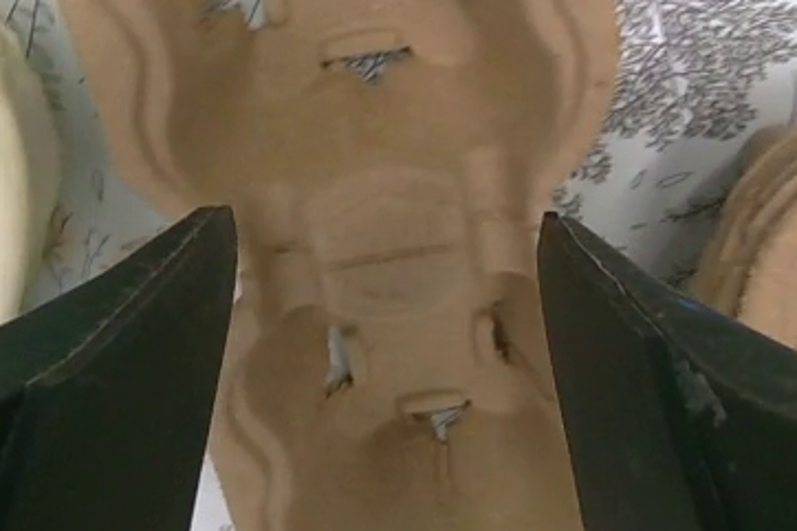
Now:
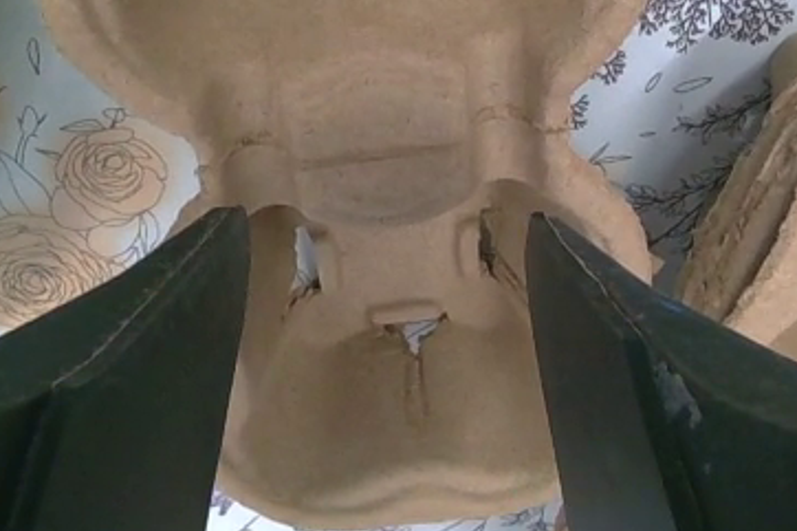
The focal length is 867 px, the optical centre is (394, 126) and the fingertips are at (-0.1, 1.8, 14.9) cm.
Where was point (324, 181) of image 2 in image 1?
[347, 282]
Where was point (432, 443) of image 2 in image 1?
[462, 523]
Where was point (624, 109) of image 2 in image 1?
[614, 204]
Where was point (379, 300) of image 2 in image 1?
[407, 390]
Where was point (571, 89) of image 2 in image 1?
[553, 191]
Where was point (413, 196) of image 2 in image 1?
[426, 291]
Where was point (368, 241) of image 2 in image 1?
[393, 335]
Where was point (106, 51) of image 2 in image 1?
[160, 180]
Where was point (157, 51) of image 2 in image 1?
[202, 177]
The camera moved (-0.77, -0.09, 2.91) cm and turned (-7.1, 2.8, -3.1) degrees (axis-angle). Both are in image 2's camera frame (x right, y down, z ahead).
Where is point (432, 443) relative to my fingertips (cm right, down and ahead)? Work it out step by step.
In image 1: (462, 523)
Lens distortion: small
Without the rotation = (462, 523) rotated by (7.1, -2.8, 3.1) degrees = (400, 401)
Shift in y = 401 - 443 = -42 px
Pixels from centre = 401 - 126 = 275 px
Depth = (focal length * move down - pixels from centre * move ahead) / shift = (867 * (-0.09) - 275 * 2.91) / (-42) = (-78.03 - 800.25) / (-42) = -878.28 / (-42) = 20.9 cm
Right of the camera = (x - centre x) * depth / focal length = (432 - 394) * 20.9 / 867 = 0.9 cm
Down from the camera = (y - centre y) * depth / focal length = (443 - 126) * 20.9 / 867 = 7.6 cm
Offset = (right, down, depth) - fingertips = (0.9, 7.6, 20.9) - (-0.1, 1.8, 14.9) = (1.0, 5.8, 6.0) cm
Between the fingers? no
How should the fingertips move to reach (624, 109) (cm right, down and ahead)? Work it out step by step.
In image 1: (614, 204)
Lens distortion: small
Without the rotation = (614, 204) rotated by (7.1, -2.8, 3.1) degrees = (567, 107)
Shift in x = 567 - 624 = -57 px
Pixels from centre = 567 - 394 = 173 px
Depth = (focal length * move right - pixels from centre * move ahead) / shift = (867 * (-0.77) - 173 * 2.91) / (-57) = (-667.59 - 503.43) / (-57) = -1171.02 / (-57) = 20.5 cm
Right of the camera = (x - centre x) * depth / focal length = (624 - 394) * 20.5 / 867 = 5.4 cm
Down from the camera = (y - centre y) * depth / focal length = (109 - 126) * 20.5 / 867 = -0.4 cm
Offset = (right, down, depth) - fingertips = (5.4, -0.4, 20.5) - (-0.1, 1.8, 14.9) = (5.5, -2.2, 5.6) cm
Between the fingers? no
